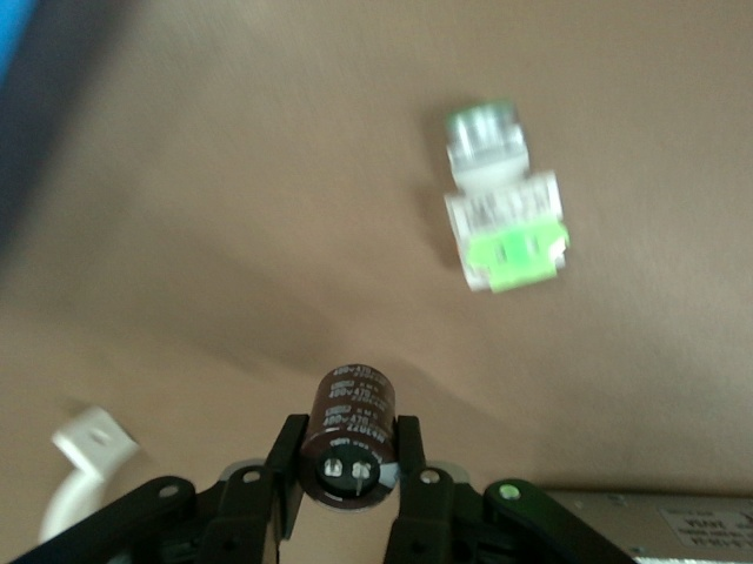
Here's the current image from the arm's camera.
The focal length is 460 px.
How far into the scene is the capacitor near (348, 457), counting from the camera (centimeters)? 13.4 cm.
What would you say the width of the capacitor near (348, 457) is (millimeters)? 27 mm.
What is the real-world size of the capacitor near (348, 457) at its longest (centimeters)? 4.9 cm.
